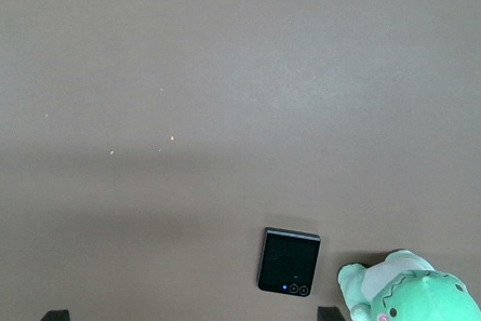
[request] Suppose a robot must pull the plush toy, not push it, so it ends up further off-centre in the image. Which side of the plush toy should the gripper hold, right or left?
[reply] right
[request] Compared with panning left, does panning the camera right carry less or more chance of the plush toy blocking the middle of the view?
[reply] more
